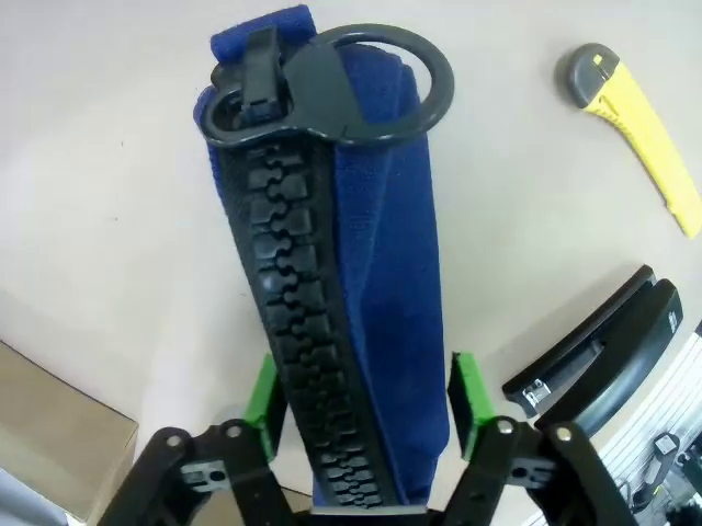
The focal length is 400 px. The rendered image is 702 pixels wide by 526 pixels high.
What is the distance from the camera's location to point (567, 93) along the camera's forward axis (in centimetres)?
16.0

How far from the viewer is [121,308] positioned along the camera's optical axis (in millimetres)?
188

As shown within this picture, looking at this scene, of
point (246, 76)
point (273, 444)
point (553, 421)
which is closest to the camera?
point (246, 76)

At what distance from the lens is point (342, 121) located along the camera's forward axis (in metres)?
0.080

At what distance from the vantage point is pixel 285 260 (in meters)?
0.089

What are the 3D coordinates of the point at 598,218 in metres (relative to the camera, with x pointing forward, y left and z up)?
(0.183, -0.133, 0.028)

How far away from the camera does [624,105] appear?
0.486 feet

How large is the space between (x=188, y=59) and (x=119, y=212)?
81 millimetres

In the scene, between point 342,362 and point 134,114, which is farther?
point 134,114

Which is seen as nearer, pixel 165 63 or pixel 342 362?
pixel 342 362

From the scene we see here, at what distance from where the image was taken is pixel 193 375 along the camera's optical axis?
0.203 m

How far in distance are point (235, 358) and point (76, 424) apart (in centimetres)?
11.6

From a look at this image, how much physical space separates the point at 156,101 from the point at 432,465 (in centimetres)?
22.1

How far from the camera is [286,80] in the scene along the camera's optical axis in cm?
8.3

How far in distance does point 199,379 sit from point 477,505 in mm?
172

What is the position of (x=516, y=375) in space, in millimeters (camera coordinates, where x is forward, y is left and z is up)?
(213, -97, -62)

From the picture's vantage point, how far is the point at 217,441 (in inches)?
3.85

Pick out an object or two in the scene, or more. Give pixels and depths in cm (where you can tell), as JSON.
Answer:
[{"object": "black stapler", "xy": [598, 355]}, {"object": "navy pencil pouch", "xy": [378, 308]}, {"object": "yellow utility knife", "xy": [642, 122], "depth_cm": 15.3}]
